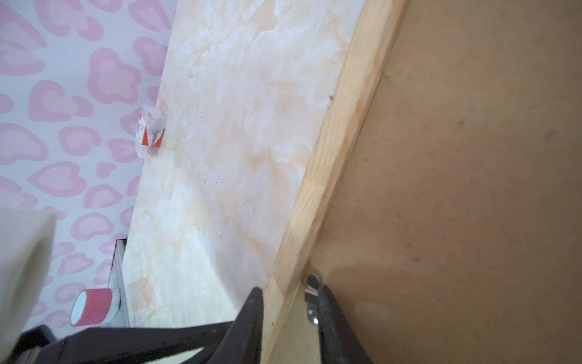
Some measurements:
The range from the camera to the surface at 301,49 is 13.5 centimeters.
The estimated depth of the backing board located at 472,158 from the camera is 6.8 centimeters.
Comparing the surface at 106,192 with the surface at 436,65, the object at greater depth is the surface at 106,192.
The surface at 455,339 lies at roughly 6.9 centimeters from the camera.
The range from the camera to the surface at 116,103 is 39.5 centimeters.
From the viewpoint of this photo, the surface at 481,315 is 6.5 centimeters away.
Seen from the camera, the surface at 348,335 lies at a depth of 6.5 centimeters.
